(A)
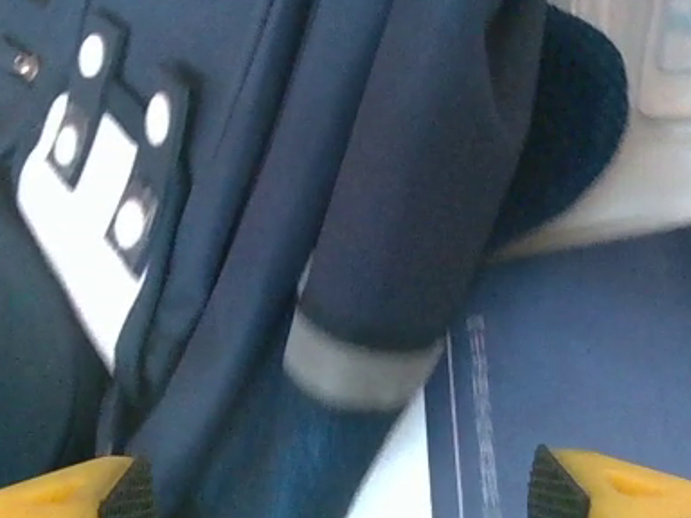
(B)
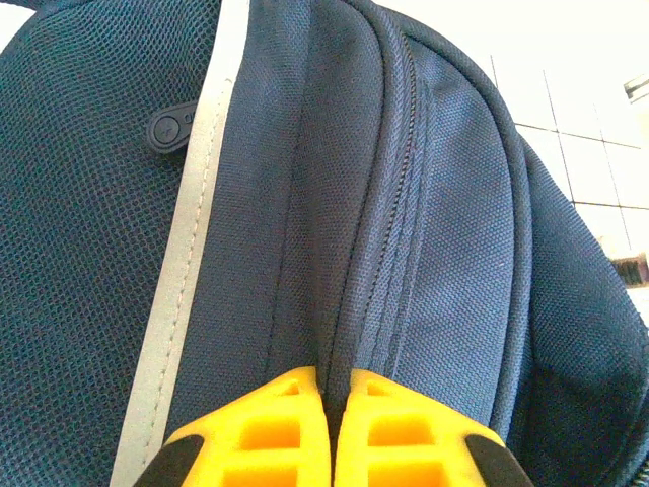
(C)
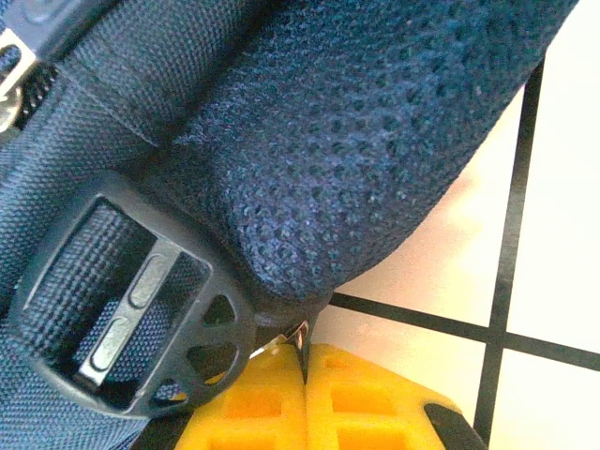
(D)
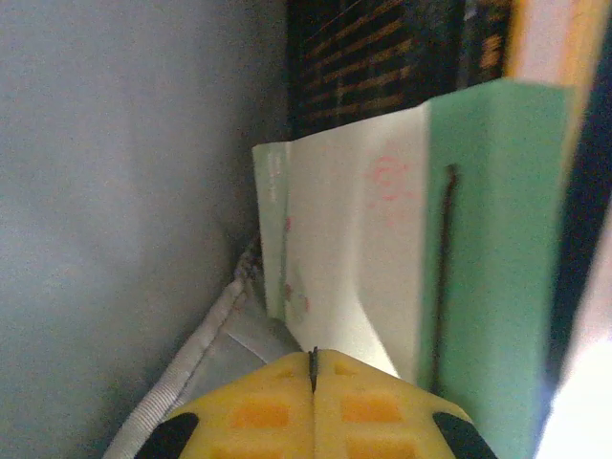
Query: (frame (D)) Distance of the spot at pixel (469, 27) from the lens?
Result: Roughly 9.1 cm.
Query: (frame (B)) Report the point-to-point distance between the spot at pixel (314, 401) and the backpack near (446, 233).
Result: Roughly 6.1 cm.
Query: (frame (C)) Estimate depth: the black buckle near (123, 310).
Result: Roughly 5.7 cm.
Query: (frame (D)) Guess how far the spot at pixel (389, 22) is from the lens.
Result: Roughly 12.1 cm.
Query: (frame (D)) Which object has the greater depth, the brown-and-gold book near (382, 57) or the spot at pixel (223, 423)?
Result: The brown-and-gold book near (382, 57).
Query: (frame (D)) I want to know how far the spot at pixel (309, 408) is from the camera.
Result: Roughly 6.4 cm.
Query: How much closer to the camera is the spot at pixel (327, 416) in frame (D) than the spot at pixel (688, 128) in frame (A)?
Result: 11.1 cm.
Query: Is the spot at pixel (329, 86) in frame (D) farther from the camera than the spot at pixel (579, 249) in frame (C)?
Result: Yes.
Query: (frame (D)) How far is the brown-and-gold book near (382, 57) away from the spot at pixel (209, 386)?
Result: Roughly 14.0 cm.
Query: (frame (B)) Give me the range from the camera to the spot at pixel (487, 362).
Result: Roughly 11.2 cm.
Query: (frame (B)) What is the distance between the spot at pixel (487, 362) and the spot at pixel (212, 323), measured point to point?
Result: Roughly 7.6 cm.
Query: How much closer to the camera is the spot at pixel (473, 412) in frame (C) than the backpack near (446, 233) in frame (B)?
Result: 2.2 cm.
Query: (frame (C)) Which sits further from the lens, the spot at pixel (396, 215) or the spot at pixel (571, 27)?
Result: The spot at pixel (571, 27).
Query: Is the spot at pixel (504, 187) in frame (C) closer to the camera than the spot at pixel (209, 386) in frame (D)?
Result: Yes.
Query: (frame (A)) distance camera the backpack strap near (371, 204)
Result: Roughly 13.7 cm.
